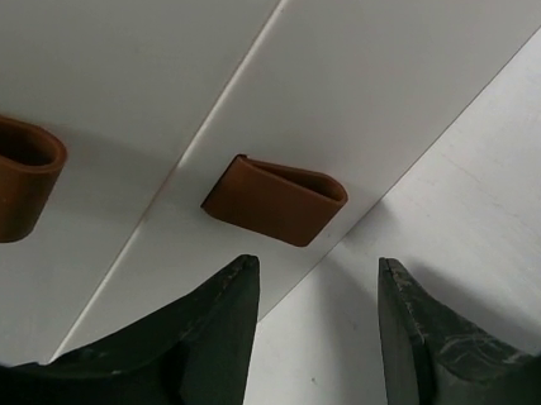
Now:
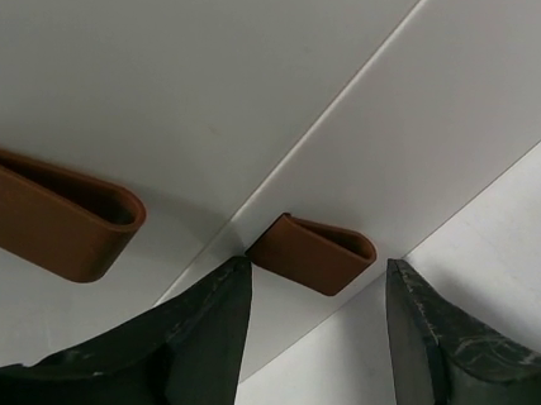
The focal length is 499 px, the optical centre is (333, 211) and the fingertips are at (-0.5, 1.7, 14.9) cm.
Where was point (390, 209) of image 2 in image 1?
[357, 145]
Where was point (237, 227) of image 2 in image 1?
[187, 173]
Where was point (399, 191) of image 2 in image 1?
[365, 123]
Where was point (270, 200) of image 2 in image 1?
[219, 139]
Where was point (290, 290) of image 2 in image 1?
[262, 244]
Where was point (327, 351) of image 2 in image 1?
[310, 306]
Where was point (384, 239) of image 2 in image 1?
[355, 181]
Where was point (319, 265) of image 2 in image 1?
[287, 212]
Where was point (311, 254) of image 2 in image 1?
[276, 199]
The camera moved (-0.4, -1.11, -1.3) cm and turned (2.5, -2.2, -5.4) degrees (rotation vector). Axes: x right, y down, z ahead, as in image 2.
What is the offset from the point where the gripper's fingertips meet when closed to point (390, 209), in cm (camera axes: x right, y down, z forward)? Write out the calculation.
Same point in image 1: (357, 145)
Lens distortion: small
Without the rotation = (357, 145) rotated by (-2.5, 2.2, 5.4) degrees = (381, 170)
Shift in y = 170 - 209 = -39 px
Pixels from centre = 170 - 211 = -41 px
Depth = (focal length × move down - pixels from centre × move ahead) / shift = (499 × (-1.11) - (-41) × (-1.3)) / (-39) = (-553.89 - 53.3) / (-39) = -607.19 / (-39) = 15.6 cm
Right of the camera = (x - centre x) × depth / focal length = (390 - 333) × 15.6 / 499 = 1.8 cm
Down from the camera = (y - centre y) × depth / focal length = (209 - 211) × 15.6 / 499 = -0.1 cm
Offset = (right, down, depth) - fingertips = (1.8, -0.1, 15.6) - (-0.5, 1.7, 14.9) = (2.3, -1.8, 0.7) cm
Would the fingertips close on that exact spot? no
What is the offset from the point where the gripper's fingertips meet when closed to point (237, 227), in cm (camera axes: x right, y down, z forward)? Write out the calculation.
Same point in image 1: (187, 173)
Lens distortion: small
Without the rotation = (187, 173) rotated by (-2.5, 2.2, 5.4) degrees = (211, 183)
Shift in y = 183 - 227 = -44 px
Pixels from centre = 183 - 211 = -28 px
Depth = (focal length × move down - pixels from centre × move ahead) / shift = (499 × (-1.11) - (-28) × (-1.3)) / (-44) = (-553.89 - 36.4) / (-44) = -590.29 / (-44) = 13.4 cm
Right of the camera = (x - centre x) × depth / focal length = (237 - 333) × 13.4 / 499 = -2.6 cm
Down from the camera = (y - centre y) × depth / focal length = (227 - 211) × 13.4 / 499 = 0.4 cm
Offset = (right, down, depth) - fingertips = (-2.6, 0.4, 13.4) - (-0.5, 1.7, 14.9) = (-2.1, -1.3, -1.5) cm
Would the fingertips close on that exact spot? no
